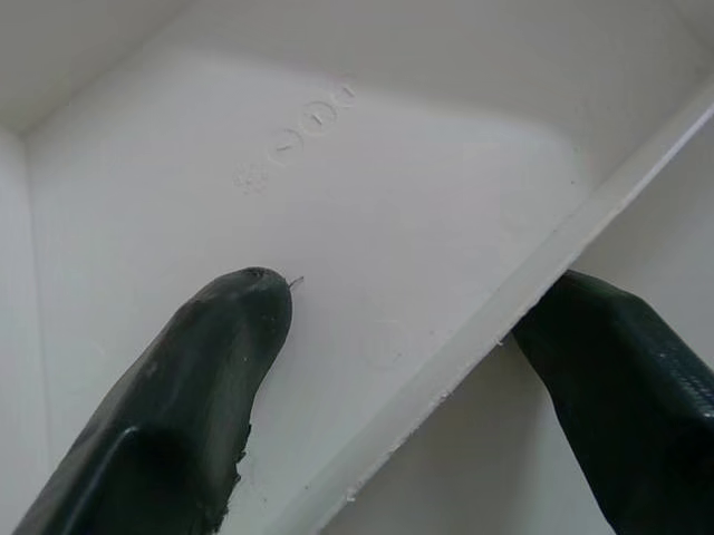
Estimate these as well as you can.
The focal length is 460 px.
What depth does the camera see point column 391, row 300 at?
Approximately 4.1 inches.
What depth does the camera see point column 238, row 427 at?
Approximately 2.7 inches.
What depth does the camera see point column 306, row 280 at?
Approximately 4.5 inches.
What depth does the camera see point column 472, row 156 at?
Approximately 4.3 inches.
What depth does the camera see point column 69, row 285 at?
Approximately 5.3 inches.
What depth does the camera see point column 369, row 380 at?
Approximately 4.0 inches.
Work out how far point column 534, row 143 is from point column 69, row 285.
My estimate is 5.4 inches.
